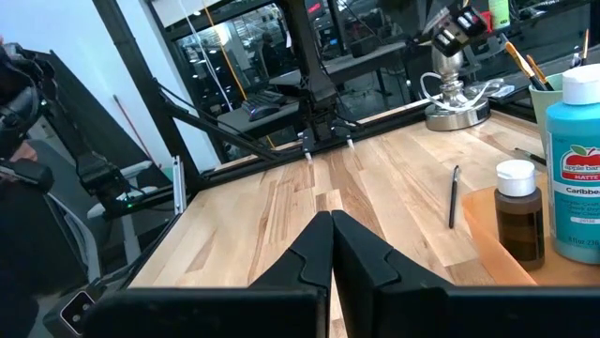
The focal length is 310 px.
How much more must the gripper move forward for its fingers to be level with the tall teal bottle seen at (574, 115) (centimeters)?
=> Around 12.2 cm
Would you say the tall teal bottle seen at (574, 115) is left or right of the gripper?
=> Right
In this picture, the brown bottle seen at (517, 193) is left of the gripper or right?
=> Right
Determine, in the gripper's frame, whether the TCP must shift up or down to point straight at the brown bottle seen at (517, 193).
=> Down
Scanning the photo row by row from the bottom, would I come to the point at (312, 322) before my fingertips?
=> Yes
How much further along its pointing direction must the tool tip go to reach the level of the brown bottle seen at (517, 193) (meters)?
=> Around 0.128 m
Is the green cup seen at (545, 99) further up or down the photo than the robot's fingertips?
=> Up
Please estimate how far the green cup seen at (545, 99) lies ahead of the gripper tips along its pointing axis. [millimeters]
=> Around 273 mm
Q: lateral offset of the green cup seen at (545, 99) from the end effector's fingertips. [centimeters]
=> 27.5 cm right
